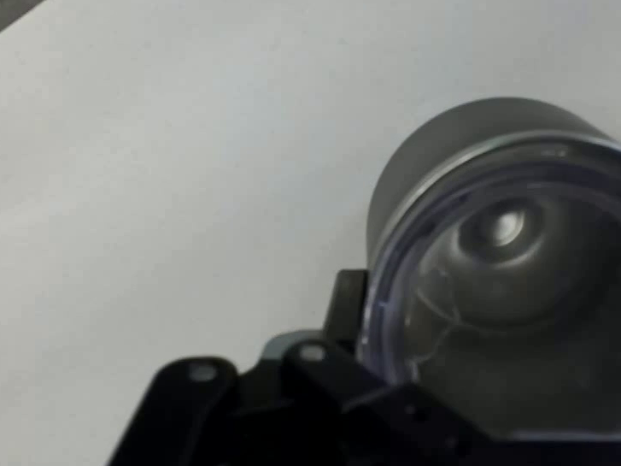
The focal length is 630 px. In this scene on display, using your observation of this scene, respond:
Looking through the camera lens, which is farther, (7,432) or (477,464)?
(7,432)

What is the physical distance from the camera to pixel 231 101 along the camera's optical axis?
0.240m

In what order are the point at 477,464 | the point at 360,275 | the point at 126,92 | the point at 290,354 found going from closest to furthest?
the point at 477,464
the point at 290,354
the point at 360,275
the point at 126,92

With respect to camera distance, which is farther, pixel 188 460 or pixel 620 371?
pixel 620 371

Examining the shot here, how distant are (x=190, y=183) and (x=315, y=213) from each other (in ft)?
0.161

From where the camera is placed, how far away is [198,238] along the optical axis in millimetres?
256

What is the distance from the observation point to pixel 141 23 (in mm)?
239

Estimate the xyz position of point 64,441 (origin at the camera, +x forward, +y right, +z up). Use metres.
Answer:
(0.288, -0.103, -0.089)

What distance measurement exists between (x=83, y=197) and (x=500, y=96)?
6.48 inches

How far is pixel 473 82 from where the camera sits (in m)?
0.225

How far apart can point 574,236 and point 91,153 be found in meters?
0.180

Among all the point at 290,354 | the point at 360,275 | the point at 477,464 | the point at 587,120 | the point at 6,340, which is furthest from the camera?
the point at 6,340

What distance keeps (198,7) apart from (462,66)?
98mm

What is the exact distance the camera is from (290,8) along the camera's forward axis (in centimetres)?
22.9

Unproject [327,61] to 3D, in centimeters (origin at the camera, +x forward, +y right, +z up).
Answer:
(23.1, 0.7, 6.3)

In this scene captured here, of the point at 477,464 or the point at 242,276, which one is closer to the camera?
the point at 477,464

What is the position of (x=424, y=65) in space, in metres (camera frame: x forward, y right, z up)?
(0.226, 0.042, 0.062)

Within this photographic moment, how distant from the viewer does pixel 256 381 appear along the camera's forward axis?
0.390 feet

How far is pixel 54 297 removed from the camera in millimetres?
271

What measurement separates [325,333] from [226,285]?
0.444 feet

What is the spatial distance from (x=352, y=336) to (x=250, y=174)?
129mm

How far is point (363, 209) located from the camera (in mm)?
243

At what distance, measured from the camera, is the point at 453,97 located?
22.7 centimetres
